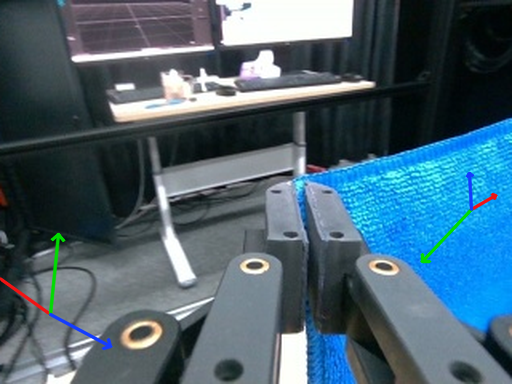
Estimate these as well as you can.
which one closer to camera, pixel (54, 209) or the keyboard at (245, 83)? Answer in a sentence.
Comparing pixel (54, 209) and the keyboard at (245, 83), the smaller distance from the camera belongs to the keyboard at (245, 83).
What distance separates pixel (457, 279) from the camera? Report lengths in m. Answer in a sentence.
Pixel (457, 279) sits 0.18 m from the camera.
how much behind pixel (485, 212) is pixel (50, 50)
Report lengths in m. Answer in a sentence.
Pixel (50, 50) is more remote from the camera than pixel (485, 212) by 1.05 m.
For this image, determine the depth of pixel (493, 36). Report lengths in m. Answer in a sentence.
The z-distance from the camera to pixel (493, 36) is 1.19 m.
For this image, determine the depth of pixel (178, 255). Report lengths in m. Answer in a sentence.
Pixel (178, 255) sits 1.61 m from the camera.
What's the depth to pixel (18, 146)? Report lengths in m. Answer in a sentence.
In camera coordinates, pixel (18, 146) has a depth of 0.86 m.
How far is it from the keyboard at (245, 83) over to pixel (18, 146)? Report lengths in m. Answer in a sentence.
As the crow flies, the keyboard at (245, 83) to pixel (18, 146) is 0.82 m.
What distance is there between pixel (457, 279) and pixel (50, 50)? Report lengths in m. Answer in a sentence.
The direct distance between pixel (457, 279) and pixel (50, 50) works out to 1.45 m.
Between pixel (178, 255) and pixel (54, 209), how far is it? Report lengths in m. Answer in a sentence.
Measured point to point, pixel (54, 209) and pixel (178, 255) are 0.60 m apart.
